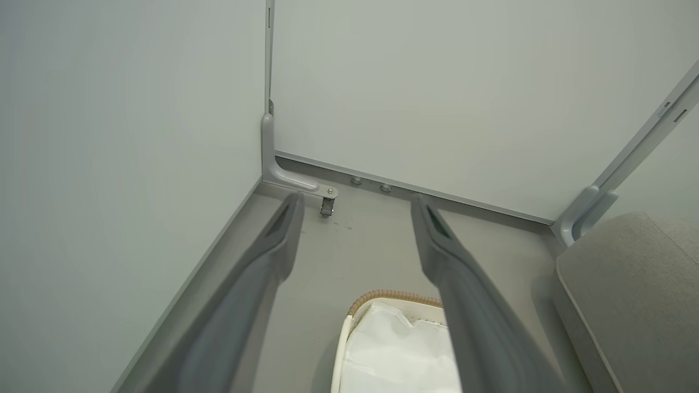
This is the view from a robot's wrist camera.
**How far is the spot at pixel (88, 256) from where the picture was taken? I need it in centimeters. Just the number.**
25.0

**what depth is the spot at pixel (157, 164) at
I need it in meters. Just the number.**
0.316

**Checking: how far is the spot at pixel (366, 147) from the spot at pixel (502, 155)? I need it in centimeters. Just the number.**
38.1

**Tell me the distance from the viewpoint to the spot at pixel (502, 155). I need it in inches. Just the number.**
28.9

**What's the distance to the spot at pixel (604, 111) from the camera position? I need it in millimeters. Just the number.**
630

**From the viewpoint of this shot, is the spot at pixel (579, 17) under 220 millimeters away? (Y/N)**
N

